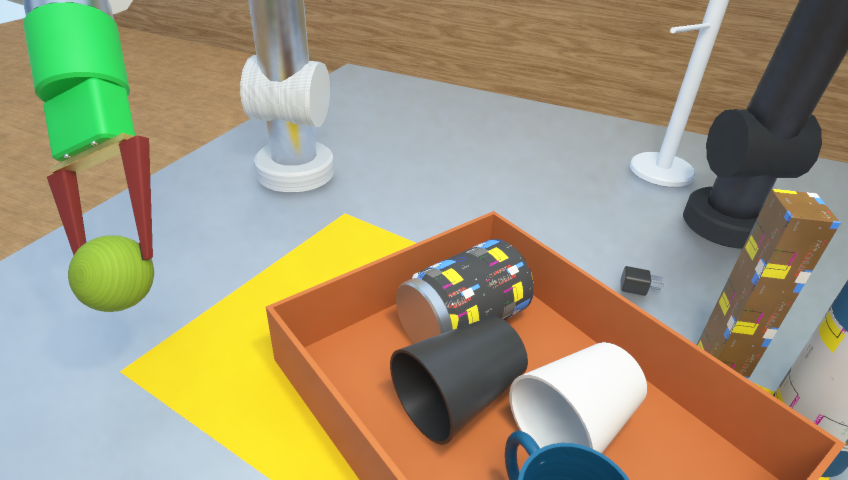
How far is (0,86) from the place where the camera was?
316.0cm

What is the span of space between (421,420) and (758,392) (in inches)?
11.54

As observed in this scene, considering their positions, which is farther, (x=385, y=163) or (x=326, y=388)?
(x=385, y=163)

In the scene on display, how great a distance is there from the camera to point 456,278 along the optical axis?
554 mm

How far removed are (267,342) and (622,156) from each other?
0.701 meters

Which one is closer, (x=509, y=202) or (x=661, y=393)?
(x=661, y=393)

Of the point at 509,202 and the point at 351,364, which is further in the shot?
the point at 509,202

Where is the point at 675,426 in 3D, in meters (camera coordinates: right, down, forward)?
(0.238, 0.177, 0.526)

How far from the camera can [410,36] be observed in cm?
326.6

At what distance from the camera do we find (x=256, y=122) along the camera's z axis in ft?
3.381

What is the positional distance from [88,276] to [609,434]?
17.33 inches

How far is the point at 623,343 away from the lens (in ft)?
1.898

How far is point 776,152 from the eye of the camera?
2.290ft

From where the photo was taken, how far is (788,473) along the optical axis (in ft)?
1.564

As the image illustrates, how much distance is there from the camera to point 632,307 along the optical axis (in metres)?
0.553

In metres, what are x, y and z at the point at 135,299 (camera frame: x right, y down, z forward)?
(-0.245, 0.051, 0.472)

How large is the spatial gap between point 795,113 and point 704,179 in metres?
0.265

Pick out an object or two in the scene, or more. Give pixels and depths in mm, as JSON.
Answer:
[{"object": "charger", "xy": [639, 281], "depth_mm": 669}, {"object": "box", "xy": [768, 277], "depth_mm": 476}]
